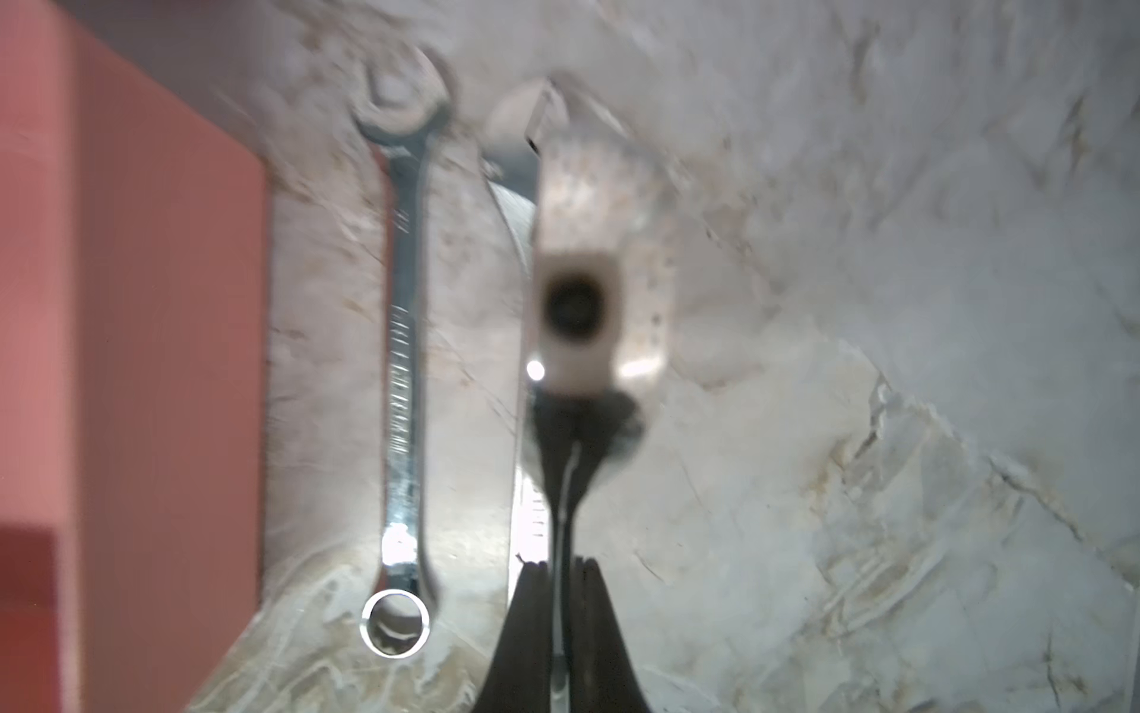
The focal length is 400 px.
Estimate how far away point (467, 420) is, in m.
0.20
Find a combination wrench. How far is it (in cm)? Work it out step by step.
Pixel: (398, 129)
Opposite edges: (401, 105), (409, 656)
Apparent size = √((409 - 401)² + (656 - 105)²) = 551 px
Actual size ≈ 25.0 cm
Distance from the camera = focal length × actual size / apparent size = 400 × 25.0 / 551 = 18.1 cm
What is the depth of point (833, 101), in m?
0.18
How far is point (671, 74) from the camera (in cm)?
18.2
